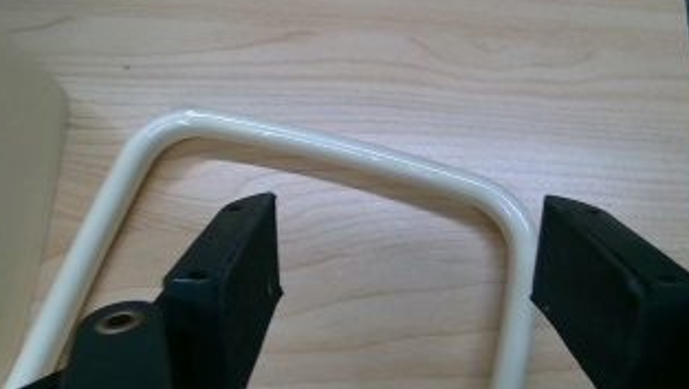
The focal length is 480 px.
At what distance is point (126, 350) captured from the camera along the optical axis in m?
0.063

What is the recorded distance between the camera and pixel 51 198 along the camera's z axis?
0.196 m

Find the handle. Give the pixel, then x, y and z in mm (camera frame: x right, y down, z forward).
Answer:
[342,157], at (-1, -14, 185)

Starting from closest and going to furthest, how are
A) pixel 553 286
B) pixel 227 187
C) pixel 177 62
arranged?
pixel 553 286, pixel 227 187, pixel 177 62

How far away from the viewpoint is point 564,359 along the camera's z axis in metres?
0.160

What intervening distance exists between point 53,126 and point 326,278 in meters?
0.128

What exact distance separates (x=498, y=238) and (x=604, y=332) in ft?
0.329

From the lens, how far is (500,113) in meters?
0.191

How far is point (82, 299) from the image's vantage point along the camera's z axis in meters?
0.182

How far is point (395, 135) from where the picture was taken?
0.192 metres

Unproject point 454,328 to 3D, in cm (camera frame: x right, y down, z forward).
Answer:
(3.9, 4.7, 16.7)

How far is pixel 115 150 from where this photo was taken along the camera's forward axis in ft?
0.660

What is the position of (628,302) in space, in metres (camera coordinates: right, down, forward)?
(0.043, 0.016, 0.070)

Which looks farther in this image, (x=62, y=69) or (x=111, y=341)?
(x=62, y=69)

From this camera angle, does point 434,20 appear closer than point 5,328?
No

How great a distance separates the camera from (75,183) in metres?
0.199

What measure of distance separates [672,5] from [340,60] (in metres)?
0.147

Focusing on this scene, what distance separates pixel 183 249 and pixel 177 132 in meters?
0.045
